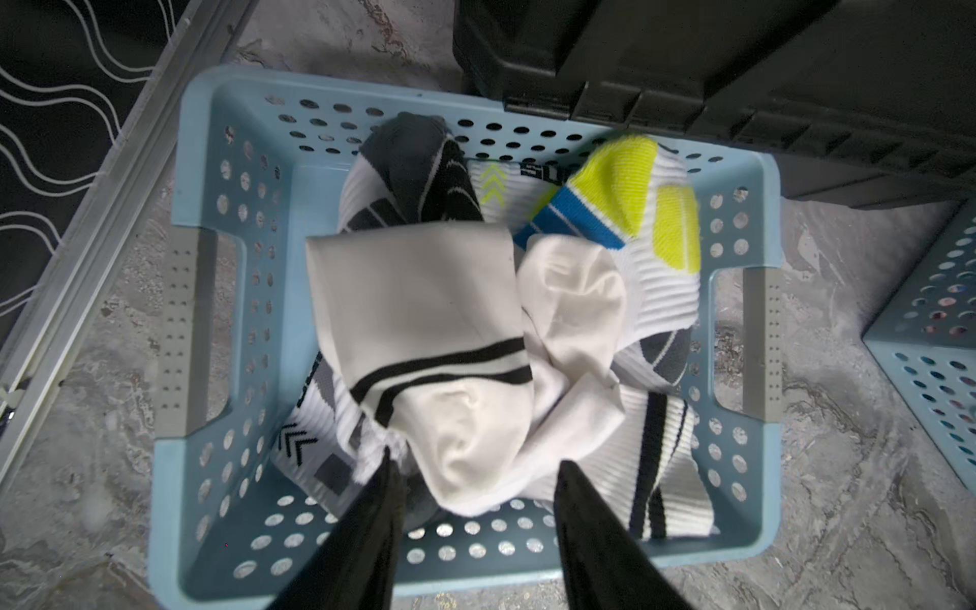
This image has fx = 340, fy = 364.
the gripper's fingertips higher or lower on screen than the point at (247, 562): Higher.
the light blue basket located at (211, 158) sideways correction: 11.4 cm to the left.
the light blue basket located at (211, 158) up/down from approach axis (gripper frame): 6.9 cm up.
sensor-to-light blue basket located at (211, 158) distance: 14.4 cm.
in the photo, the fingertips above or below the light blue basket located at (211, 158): Below.
